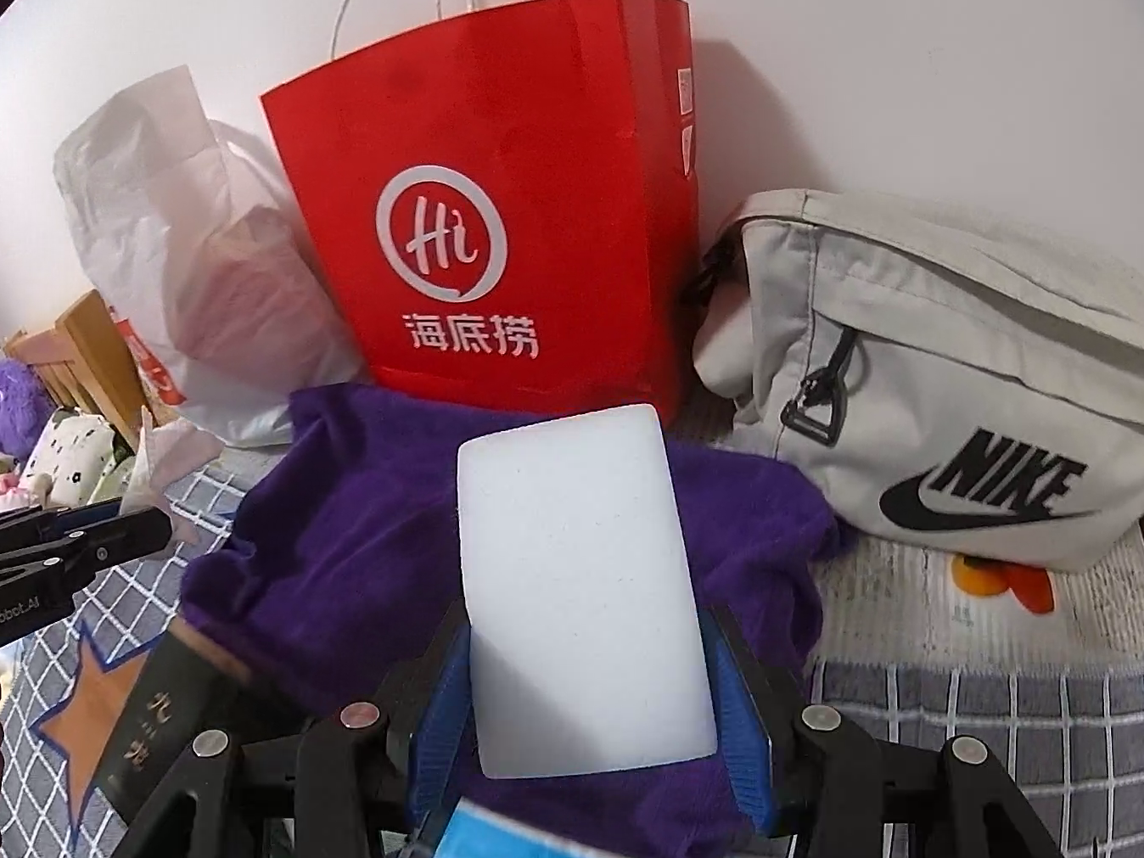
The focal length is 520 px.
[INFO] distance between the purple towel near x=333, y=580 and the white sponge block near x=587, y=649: 0.25 m.
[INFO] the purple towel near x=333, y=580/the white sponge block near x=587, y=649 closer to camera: The white sponge block.
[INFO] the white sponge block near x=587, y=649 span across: 0.05 m.
